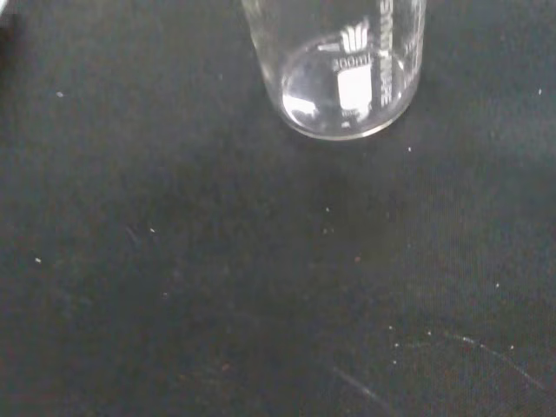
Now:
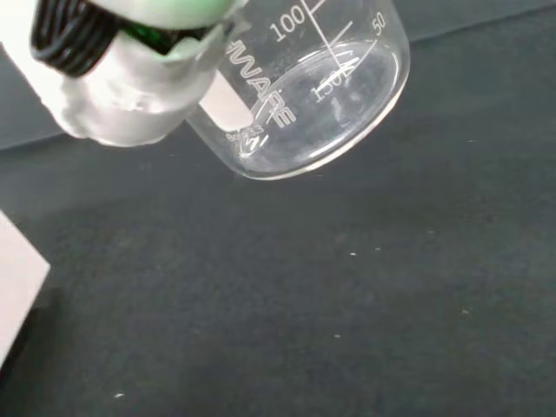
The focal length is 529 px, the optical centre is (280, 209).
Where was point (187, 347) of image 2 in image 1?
[111, 64]
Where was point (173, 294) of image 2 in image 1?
[105, 25]
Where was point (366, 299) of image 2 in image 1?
[246, 50]
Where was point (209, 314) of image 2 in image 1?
[131, 44]
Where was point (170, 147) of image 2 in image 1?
out of view
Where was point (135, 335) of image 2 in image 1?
[74, 51]
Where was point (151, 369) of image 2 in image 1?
[83, 76]
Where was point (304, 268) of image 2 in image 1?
[209, 21]
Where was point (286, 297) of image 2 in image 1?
[190, 40]
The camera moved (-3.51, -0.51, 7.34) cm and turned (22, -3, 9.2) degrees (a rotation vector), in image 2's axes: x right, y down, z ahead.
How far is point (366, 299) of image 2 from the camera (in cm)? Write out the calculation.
Match in image 1: (246, 50)
Lens distortion: small
With the camera's turn undone = (246, 50) rotated by (-22, 3, -9.2) degrees = (267, 262)
Shift in x = 267 - 366 = -99 px
Pixels from centre = 267 - 280 = -13 px
Depth = (focal length * move right - pixels from centre * move ahead) / shift = (529 * (-3.51) - (-13) * 7.34) / (-99) = (-1856.79 - (-95.42)) / (-99) = -1761.37 / (-99) = 17.8 cm
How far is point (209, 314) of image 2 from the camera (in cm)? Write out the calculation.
Match in image 1: (131, 44)
Lens distortion: small
With the camera's turn undone = (131, 44) rotated by (-22, 3, -9.2) degrees = (158, 275)
Shift in x = 158 - 209 = -51 px
Pixels from centre = 158 - 280 = -122 px
Depth = (focal length * move right - pixels from centre * move ahead) / shift = (529 * (-3.51) - (-122) * 7.34) / (-51) = (-1856.79 - (-895.48)) / (-51) = -961.31 / (-51) = 18.8 cm
